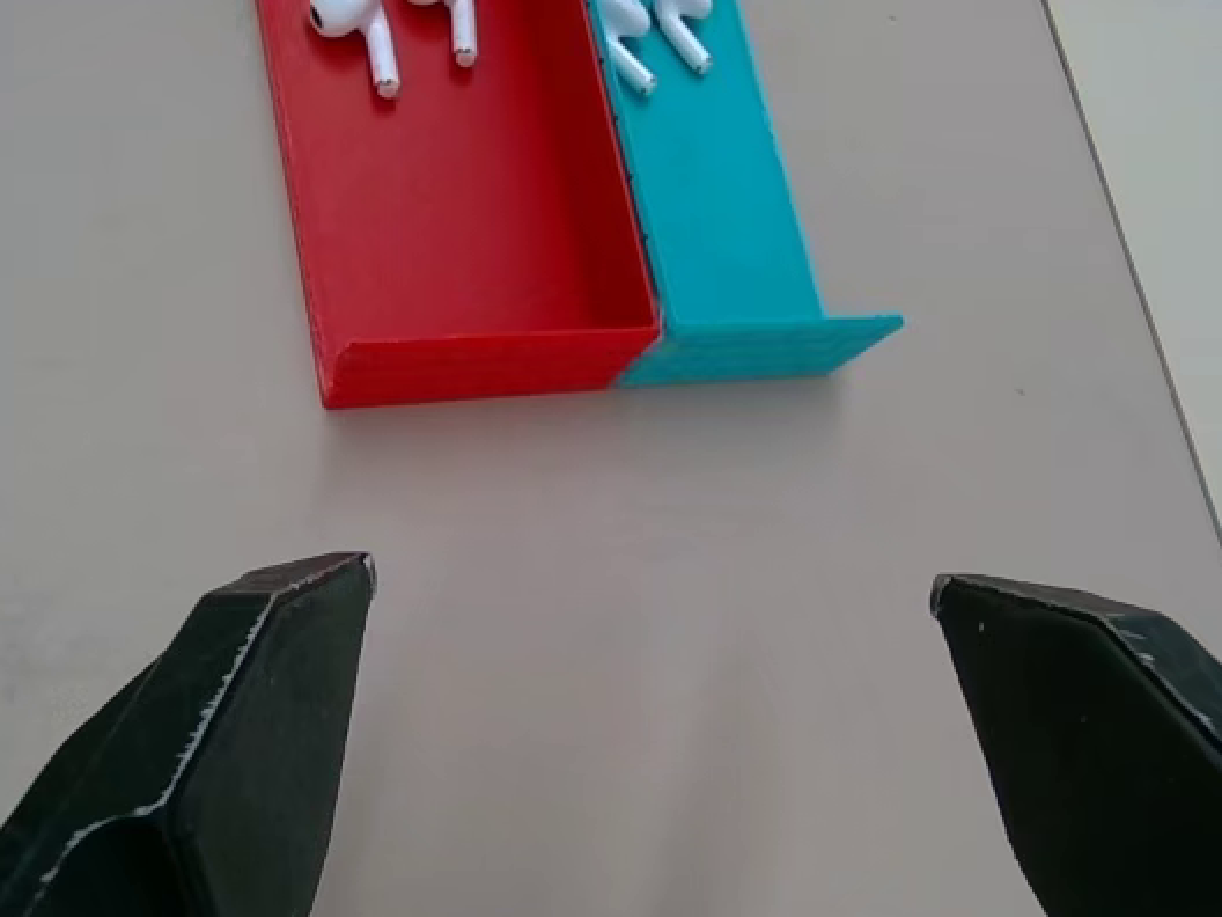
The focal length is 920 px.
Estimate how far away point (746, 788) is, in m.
0.205
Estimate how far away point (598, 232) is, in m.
0.228
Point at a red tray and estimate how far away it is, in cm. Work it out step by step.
Location: (464, 223)
Endpoints: (293, 207), (619, 153)
Apparent size = sqrt((619 - 293)**2 + (207 - 153)**2) = 330 px
True size ~ 7.8 cm
Distance from the camera = focal length * true size / apparent size = 920 * 7.8 / 330 = 21.7 cm
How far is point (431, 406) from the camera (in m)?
0.211
